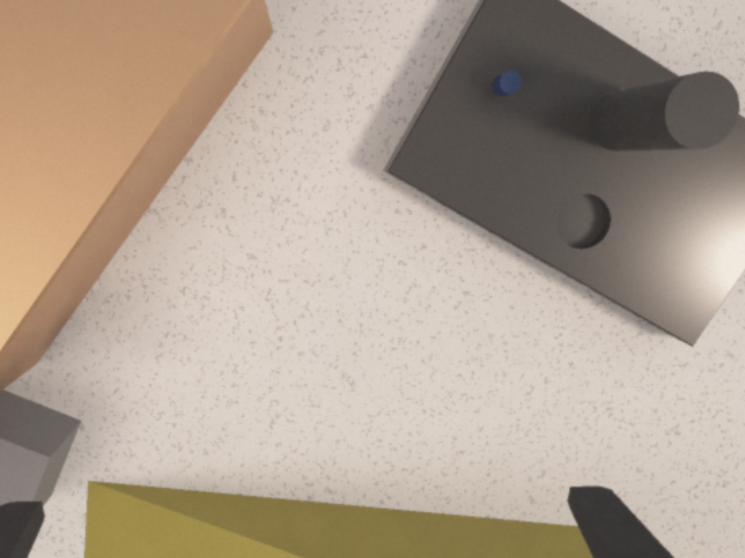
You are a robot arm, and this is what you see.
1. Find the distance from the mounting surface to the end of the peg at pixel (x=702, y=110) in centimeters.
4.3 centimetres
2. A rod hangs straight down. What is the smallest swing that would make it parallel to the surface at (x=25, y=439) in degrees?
1°
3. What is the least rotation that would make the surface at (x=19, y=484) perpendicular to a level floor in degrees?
90°
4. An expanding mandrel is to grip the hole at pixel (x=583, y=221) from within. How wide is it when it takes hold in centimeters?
1.6 centimetres
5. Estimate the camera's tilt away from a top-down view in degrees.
11°
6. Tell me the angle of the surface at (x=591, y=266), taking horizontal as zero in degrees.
0°
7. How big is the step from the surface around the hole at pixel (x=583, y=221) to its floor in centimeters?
0.5 centimetres
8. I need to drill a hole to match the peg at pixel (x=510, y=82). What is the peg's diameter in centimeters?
0.6 centimetres
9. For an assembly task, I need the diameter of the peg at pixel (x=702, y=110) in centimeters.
1.7 centimetres
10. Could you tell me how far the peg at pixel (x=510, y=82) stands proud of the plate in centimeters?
0.9 centimetres
